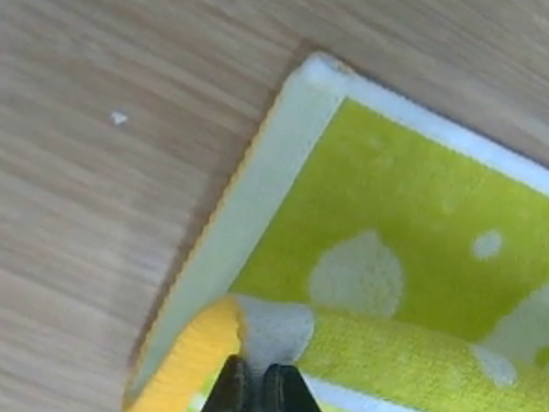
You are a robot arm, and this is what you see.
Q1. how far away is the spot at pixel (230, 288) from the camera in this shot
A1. 222 millimetres.

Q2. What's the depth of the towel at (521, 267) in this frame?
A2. 227 millimetres.

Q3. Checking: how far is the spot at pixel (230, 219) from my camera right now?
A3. 215 millimetres.

